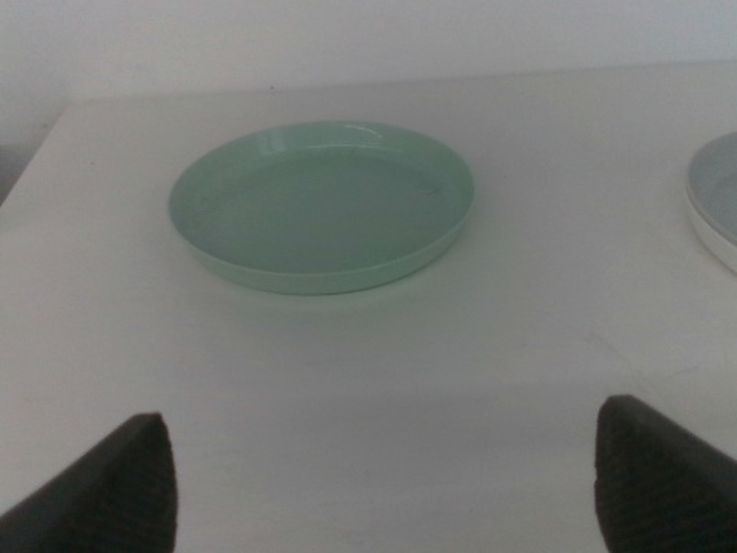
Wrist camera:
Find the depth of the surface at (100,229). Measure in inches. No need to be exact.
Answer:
17 in
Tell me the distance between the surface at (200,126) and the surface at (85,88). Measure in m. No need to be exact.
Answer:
0.12 m
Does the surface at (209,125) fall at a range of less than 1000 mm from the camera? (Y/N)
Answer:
Y
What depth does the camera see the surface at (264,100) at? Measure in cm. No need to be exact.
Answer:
60 cm
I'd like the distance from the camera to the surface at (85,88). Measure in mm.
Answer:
601 mm
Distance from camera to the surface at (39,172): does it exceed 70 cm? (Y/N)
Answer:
N
